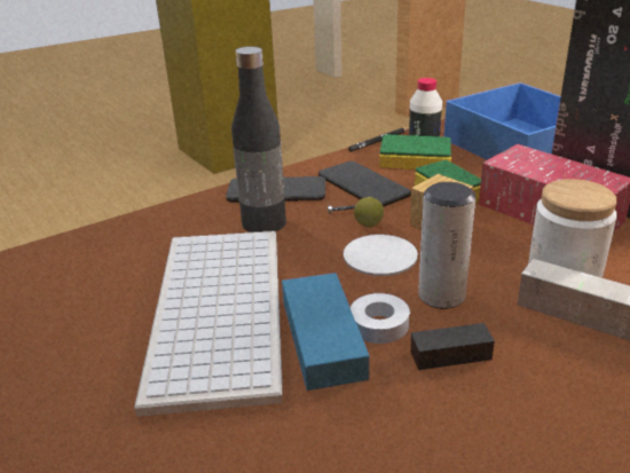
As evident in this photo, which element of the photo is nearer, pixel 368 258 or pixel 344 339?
pixel 344 339

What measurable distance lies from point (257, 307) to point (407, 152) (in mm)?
429

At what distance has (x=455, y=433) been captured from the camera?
571 millimetres

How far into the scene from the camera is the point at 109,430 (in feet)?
1.96

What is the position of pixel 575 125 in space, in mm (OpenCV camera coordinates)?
(352, -151, 886)

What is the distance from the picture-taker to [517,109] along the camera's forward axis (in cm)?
121.3

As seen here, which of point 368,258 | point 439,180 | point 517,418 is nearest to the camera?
point 517,418

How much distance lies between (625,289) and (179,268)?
0.49m

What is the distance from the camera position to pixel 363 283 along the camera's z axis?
77.8cm

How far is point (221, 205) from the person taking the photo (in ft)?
3.16

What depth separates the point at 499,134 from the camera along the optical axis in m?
1.03

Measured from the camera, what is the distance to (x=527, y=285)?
0.71 meters

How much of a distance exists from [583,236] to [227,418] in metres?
0.41

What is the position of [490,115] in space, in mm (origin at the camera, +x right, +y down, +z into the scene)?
(314, -217, 1183)

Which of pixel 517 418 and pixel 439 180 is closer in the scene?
pixel 517 418

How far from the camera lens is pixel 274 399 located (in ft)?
2.00

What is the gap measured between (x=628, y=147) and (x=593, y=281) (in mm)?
258

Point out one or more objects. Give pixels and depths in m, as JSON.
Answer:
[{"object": "can", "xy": [446, 244], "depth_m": 0.682}, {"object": "sponge", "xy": [412, 151], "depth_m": 1.035}, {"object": "phone", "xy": [364, 183], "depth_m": 0.990}, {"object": "bottle", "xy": [425, 110], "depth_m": 1.071}]
